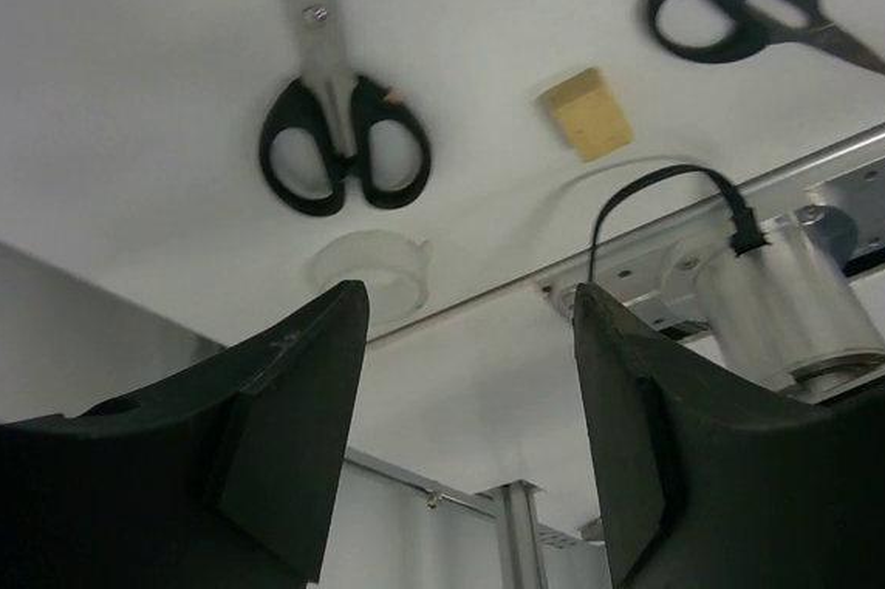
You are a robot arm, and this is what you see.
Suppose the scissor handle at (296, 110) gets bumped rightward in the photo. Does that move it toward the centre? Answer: Yes
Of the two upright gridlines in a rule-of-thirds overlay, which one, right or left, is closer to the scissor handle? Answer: Left
